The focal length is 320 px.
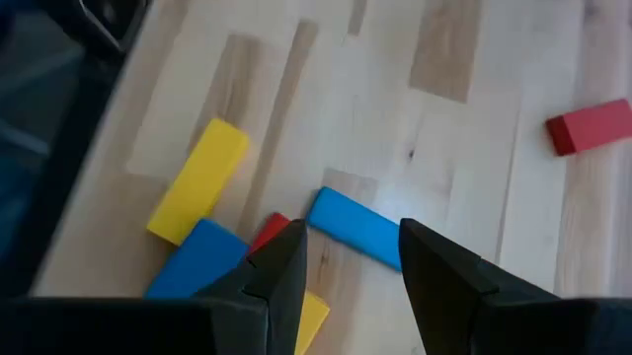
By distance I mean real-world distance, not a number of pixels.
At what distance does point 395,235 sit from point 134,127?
174 mm

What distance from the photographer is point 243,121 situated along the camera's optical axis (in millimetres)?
209

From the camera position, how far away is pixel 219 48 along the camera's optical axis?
0.701 ft

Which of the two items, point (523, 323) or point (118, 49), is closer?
point (523, 323)

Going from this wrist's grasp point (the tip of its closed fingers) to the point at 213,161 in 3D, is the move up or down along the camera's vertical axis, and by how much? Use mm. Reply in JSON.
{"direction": "up", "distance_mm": 30}

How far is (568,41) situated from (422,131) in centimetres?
15.5

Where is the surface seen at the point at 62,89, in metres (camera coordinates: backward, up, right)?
(-0.194, 0.056, -0.157)

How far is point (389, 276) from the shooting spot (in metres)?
0.207

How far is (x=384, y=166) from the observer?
218mm

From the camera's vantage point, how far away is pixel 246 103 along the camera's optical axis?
0.211m

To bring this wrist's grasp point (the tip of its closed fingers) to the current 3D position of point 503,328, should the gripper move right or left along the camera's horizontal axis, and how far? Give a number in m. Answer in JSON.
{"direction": "right", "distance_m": 0.020}

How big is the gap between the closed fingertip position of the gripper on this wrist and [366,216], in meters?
0.089

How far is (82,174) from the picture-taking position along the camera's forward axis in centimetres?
18.9

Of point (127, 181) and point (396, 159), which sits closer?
point (127, 181)

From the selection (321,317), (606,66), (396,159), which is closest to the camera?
(321,317)

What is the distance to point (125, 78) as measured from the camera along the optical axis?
7.91 inches

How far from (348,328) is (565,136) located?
0.206 m

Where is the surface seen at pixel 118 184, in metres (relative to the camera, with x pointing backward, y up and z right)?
(-0.191, -0.003, -0.121)

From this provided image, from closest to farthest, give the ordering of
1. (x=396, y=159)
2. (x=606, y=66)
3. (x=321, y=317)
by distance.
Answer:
1. (x=321, y=317)
2. (x=396, y=159)
3. (x=606, y=66)

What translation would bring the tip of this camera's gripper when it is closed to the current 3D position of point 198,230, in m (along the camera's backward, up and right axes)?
(-0.058, -0.008, -0.074)

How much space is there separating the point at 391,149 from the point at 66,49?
217 millimetres

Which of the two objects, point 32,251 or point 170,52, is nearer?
point 32,251

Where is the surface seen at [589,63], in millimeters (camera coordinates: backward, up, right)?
(-259, 95, 218)

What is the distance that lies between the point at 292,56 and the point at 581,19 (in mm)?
245

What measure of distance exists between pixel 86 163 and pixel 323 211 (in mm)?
144

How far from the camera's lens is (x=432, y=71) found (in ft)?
0.773

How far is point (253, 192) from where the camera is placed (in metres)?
0.202
